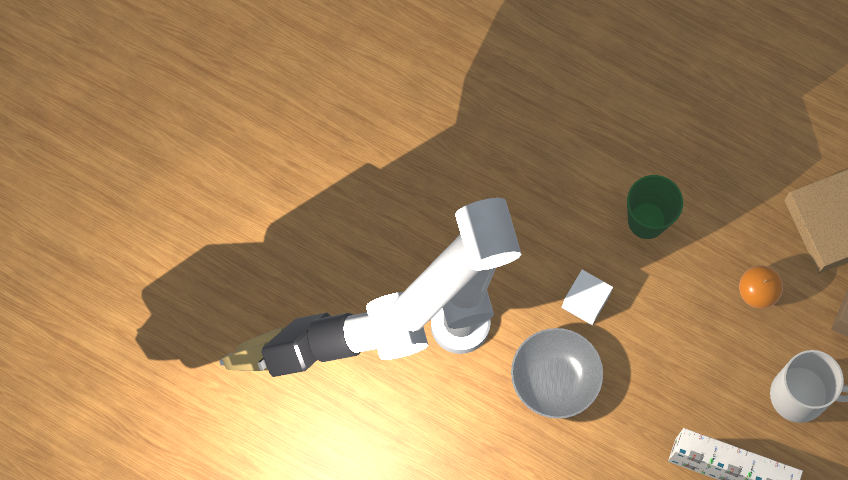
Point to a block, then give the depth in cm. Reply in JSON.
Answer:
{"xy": [587, 297], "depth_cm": 306.7}

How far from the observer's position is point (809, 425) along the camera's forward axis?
3.074 metres

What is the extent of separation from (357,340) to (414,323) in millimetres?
96

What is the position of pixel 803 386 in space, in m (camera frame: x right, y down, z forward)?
(0.577, 0.223, 3.086)

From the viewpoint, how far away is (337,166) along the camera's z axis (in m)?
3.174

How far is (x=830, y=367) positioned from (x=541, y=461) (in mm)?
452

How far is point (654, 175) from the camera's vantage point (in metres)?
3.069

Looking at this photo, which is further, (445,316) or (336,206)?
(336,206)

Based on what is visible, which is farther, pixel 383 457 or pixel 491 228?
pixel 383 457

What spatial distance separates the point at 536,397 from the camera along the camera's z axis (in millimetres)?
3071

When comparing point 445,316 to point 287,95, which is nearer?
point 445,316

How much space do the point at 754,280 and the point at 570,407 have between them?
0.339 metres

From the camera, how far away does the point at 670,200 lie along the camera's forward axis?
122.32 inches

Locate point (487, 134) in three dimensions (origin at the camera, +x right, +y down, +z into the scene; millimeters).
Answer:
(100, -166, 3191)

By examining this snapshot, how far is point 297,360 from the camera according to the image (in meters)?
2.796

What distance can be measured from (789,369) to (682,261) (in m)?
0.232

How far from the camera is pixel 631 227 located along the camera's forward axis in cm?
312.9

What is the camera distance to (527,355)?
121.14 inches
